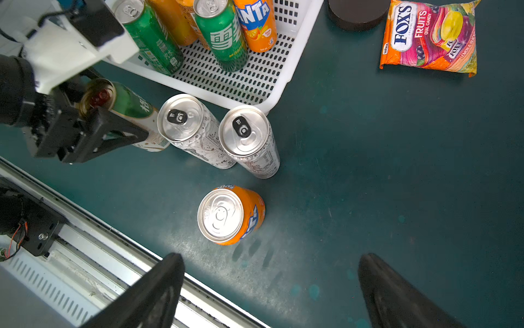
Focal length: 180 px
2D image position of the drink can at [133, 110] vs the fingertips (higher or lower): Higher
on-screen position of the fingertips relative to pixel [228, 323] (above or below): Above
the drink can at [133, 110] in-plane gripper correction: Left by 18.3 cm, up by 3.4 cm
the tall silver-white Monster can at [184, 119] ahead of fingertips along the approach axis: 13.8 cm
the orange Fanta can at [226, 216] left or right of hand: Left
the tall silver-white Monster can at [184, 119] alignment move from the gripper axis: Left by 9.4 cm, up by 3.5 cm
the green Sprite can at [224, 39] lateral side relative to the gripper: Left
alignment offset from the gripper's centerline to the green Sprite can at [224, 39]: Left by 7.3 cm, up by 11.9 cm
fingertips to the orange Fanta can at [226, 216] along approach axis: 9.5 cm
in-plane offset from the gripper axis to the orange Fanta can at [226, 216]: Left by 4.7 cm, down by 5.6 cm
